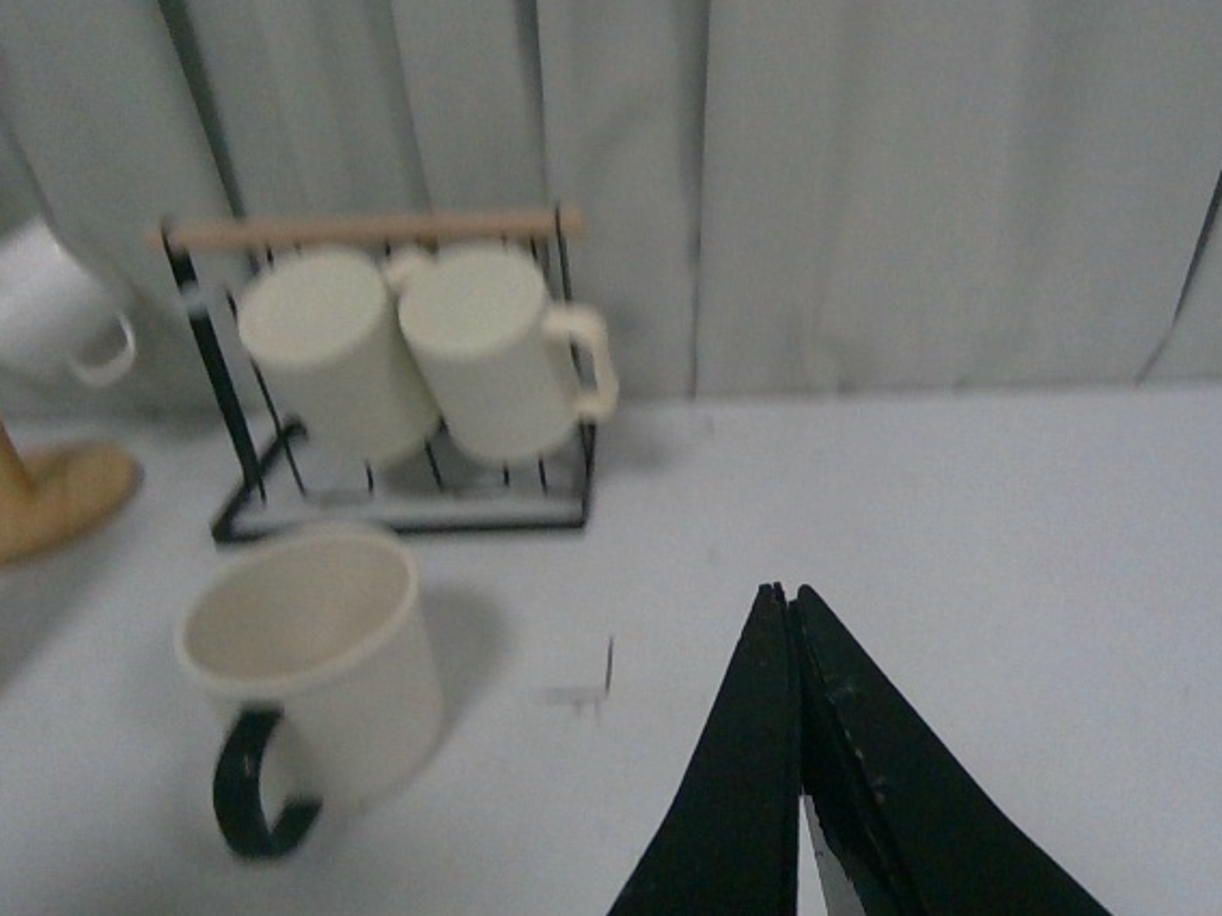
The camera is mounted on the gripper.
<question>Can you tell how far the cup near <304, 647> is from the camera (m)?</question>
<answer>0.406 metres.</answer>
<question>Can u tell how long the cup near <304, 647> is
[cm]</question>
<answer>11.9 centimetres.</answer>
